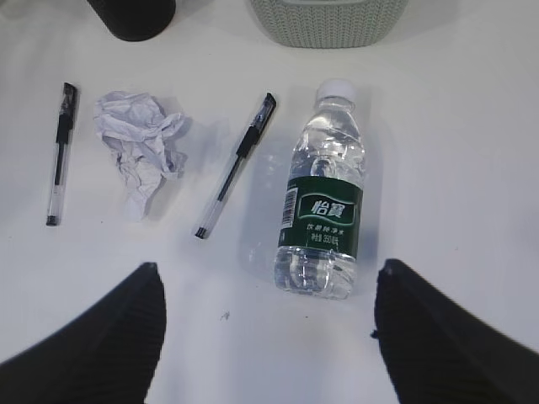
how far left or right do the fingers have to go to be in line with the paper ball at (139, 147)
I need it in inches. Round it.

Left: 4 inches

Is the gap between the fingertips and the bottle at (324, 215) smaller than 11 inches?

Yes

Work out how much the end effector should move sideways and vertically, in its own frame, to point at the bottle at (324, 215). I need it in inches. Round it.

Right: 2 inches, down: 3 inches

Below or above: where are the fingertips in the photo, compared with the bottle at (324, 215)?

Below

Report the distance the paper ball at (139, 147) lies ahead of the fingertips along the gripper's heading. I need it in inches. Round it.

9 inches

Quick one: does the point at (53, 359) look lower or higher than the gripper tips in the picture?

Lower

